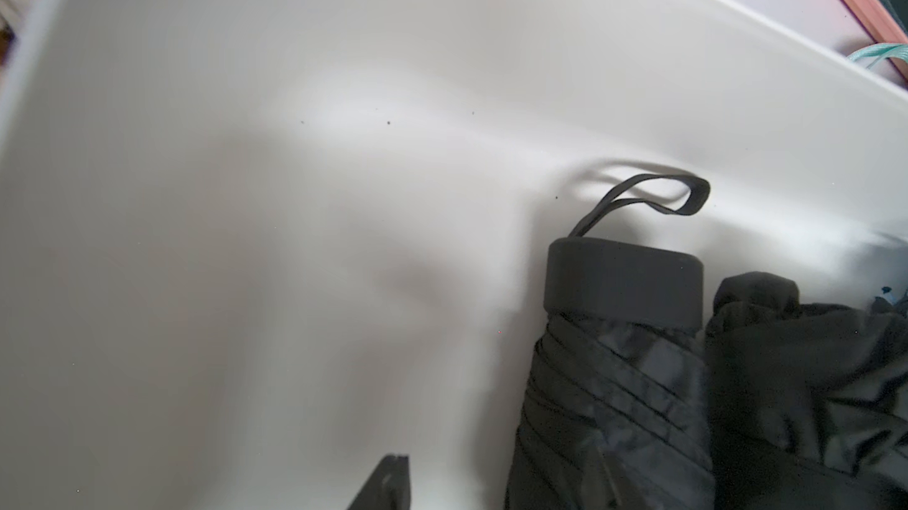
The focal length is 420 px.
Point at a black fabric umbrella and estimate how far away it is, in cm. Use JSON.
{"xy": [616, 383], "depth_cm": 12.2}
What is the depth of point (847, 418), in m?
0.117
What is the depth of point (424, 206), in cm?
14.3
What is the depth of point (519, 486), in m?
0.121
